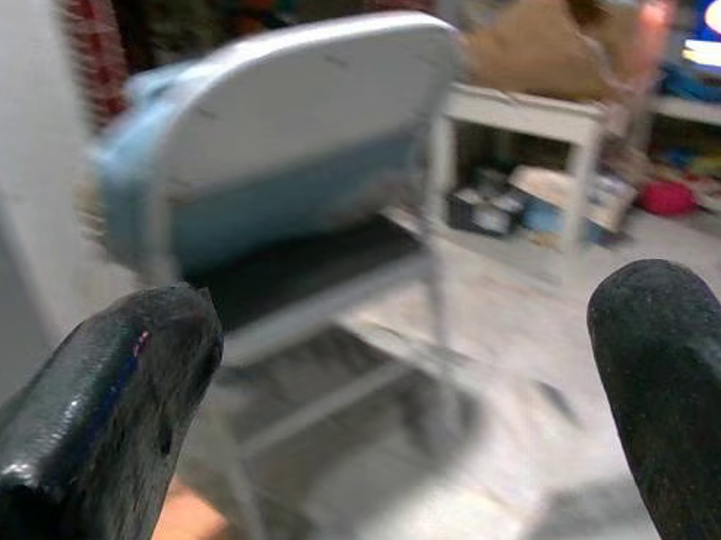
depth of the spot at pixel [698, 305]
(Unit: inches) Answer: Roughly 3.1 in.
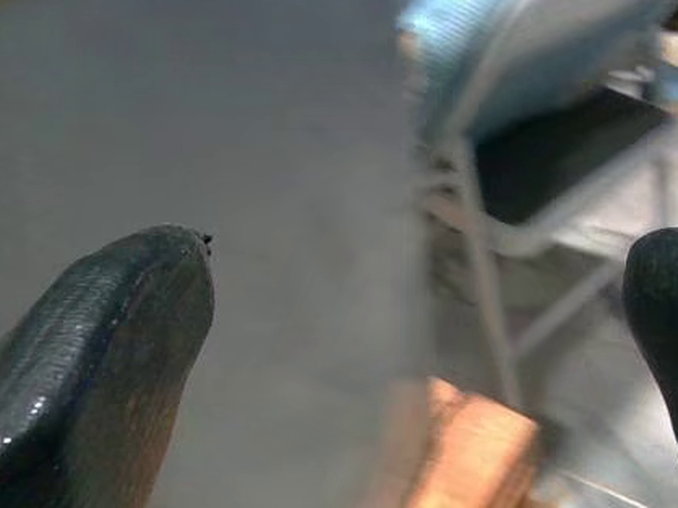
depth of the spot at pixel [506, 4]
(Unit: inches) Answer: Roughly 22.1 in.
